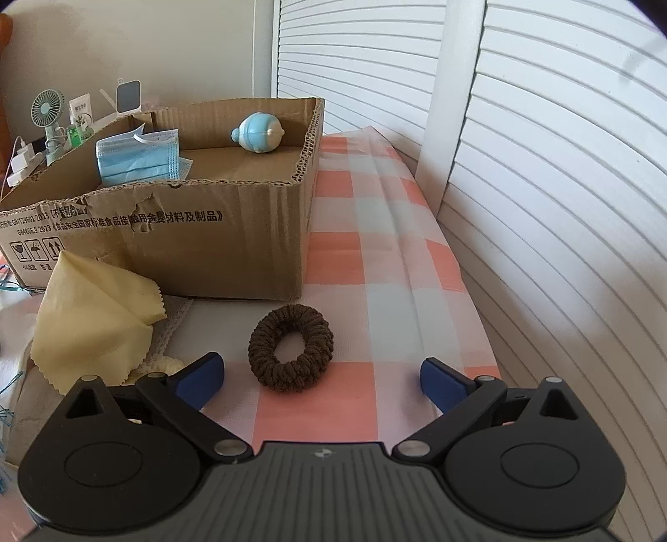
Question: State which way the yellow cloth near (x=98, y=311) must move sideways for it to be horizontally centred in the photo.
A) right
B) left
Answer: A) right

Question: Would a person carrying the cardboard box near (x=228, y=232) over to the yellow cloth near (x=98, y=311) have to move it toward the right or the left side of the photo?
A) left
B) right
Answer: A) left

Question: Relative to where the blue-white round toy near (x=260, y=132) is, is the cardboard box near (x=228, y=232) farther from the lens or closer to it?
A) closer
B) farther
Answer: A) closer

Question: What 3D move in camera directions (left/right, up/down, forward/back) takes the blue-white round toy near (x=260, y=132) to the position of the blue face mask near (x=128, y=156)?
A) left: 12 cm, down: 4 cm, back: 6 cm
B) left: 12 cm, up: 4 cm, back: 6 cm
C) right: 12 cm, up: 4 cm, back: 6 cm
D) right: 12 cm, down: 4 cm, back: 6 cm
Answer: A) left: 12 cm, down: 4 cm, back: 6 cm

Question: Left or right: which way does the brown scrunchie near (x=299, y=373) travel to reach the blue face mask near (x=128, y=156) in this shot?
A) right
B) left
Answer: B) left

